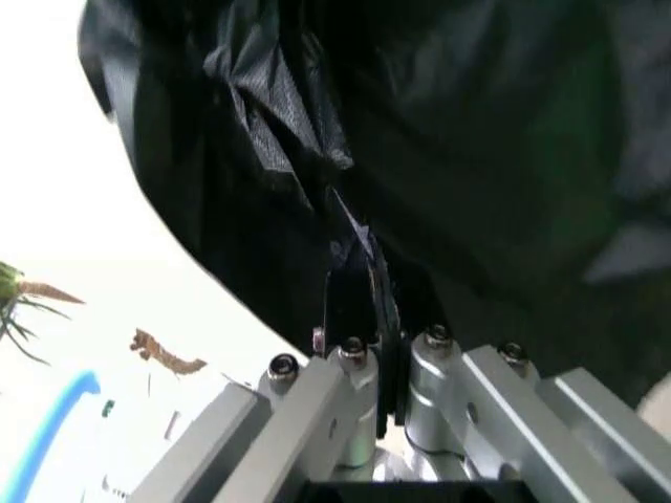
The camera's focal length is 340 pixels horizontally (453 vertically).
Does the spot at [77, 157] appear closer to the camera than the spot at [159, 287] in this picture?
=> Yes.
Ranking the spot at [62, 153] and the spot at [116, 281] by distance from the camera, which comes out farther?
=> The spot at [116, 281].
ok so the spot at [22, 257] and the spot at [115, 406], which one is further away from the camera in this shot
=> The spot at [115, 406].
camera to the spot at [109, 239] distance pls
Roughly is fine. Write numbers in words.
=> Fifty-one centimetres.
What's the straight distance from the spot at [109, 239] over to the spot at [22, 257]? Roughly is fine. Write numbers in words.
=> Twenty-five centimetres.
